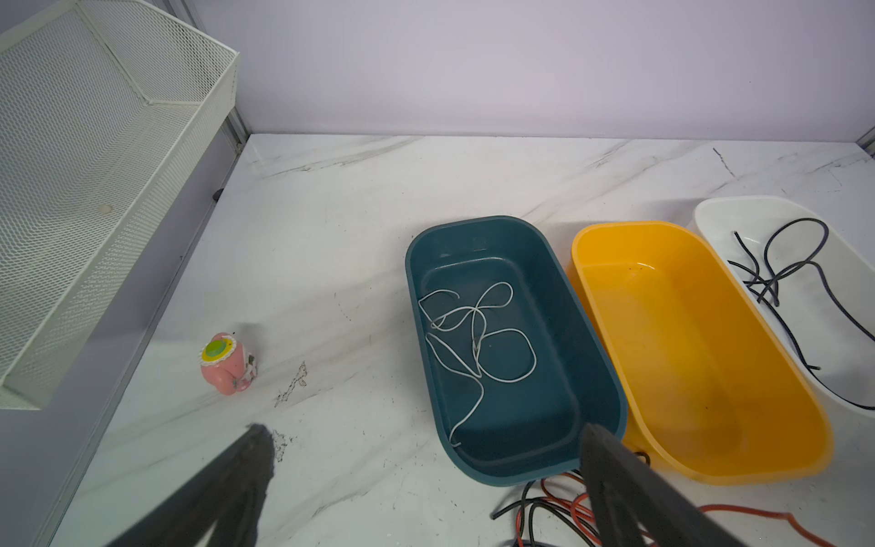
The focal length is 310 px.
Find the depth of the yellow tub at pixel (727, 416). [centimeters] 31.2 centimeters.
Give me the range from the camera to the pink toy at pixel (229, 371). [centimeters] 28.9 centimeters.
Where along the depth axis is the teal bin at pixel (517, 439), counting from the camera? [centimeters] 29.8 centimeters.
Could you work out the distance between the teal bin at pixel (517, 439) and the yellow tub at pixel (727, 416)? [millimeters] 218 millimeters.
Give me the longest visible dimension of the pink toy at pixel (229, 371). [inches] 2.3 inches.
